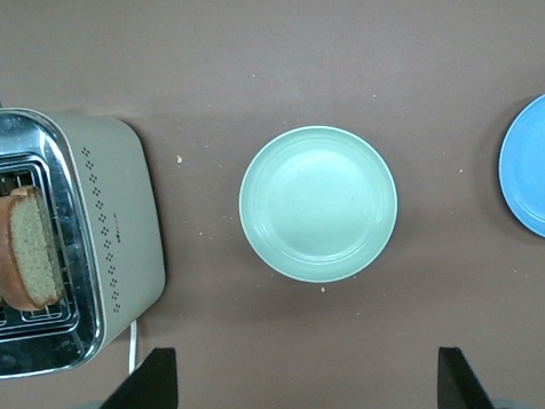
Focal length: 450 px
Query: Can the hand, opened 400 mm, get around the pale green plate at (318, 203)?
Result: Yes
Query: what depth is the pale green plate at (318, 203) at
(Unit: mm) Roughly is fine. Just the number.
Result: 577
